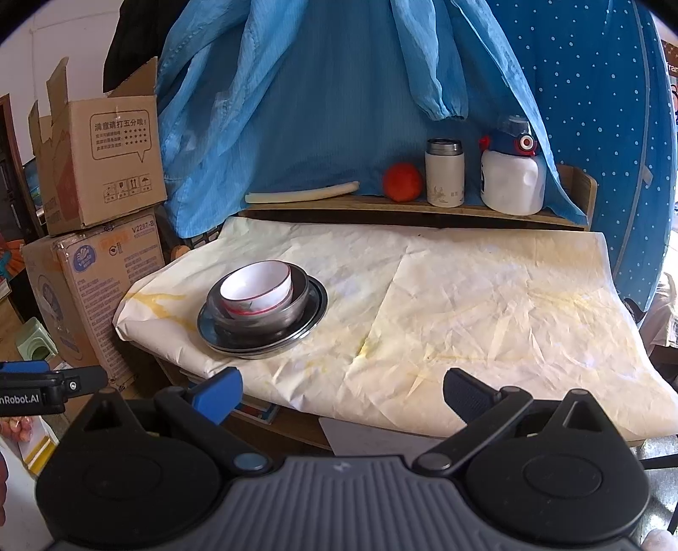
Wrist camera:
Operator: Can you tell how far the white bowl @ (256, 288) is from the camera?
1: 0.358 meters
2: 0.675 meters
Robot: 1
Operator: Measure how far the steel bowl @ (292, 316) and the white bowl @ (256, 288) are from each other.
1: 0.058 meters
2: 0.232 meters
3: 0.116 meters
Robot: 1
Operator: Guess how far the point at (470, 187) is from the lens.
1: 0.313 meters
2: 0.492 meters
Robot: 2
